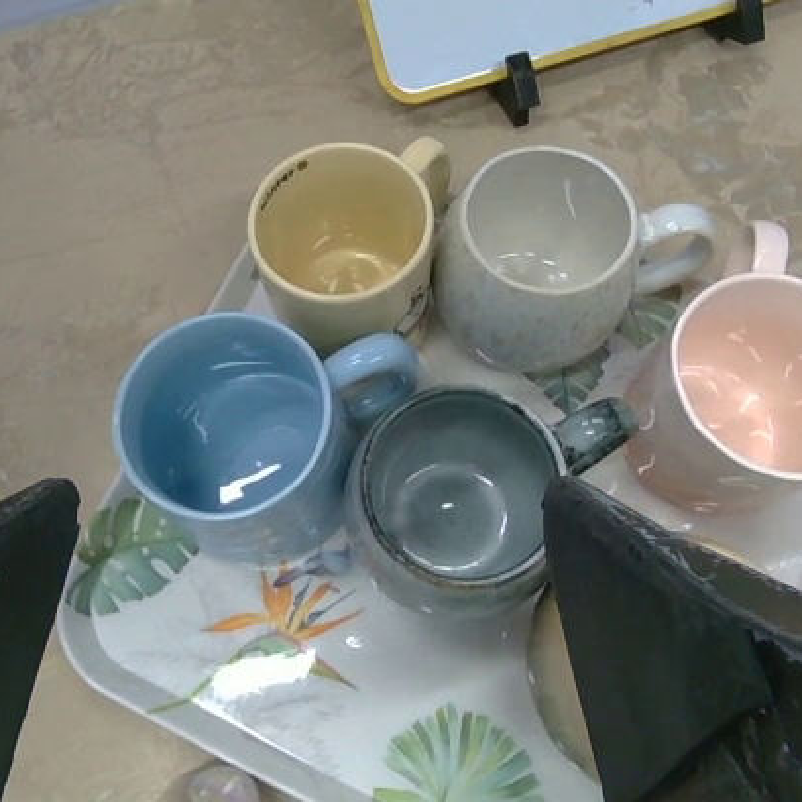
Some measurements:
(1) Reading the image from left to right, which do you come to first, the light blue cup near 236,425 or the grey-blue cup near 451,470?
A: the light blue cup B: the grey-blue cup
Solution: A: the light blue cup
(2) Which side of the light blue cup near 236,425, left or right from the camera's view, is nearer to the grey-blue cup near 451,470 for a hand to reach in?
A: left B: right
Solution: B: right
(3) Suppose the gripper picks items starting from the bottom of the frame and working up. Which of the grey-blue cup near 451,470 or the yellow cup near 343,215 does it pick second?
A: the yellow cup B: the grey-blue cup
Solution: A: the yellow cup
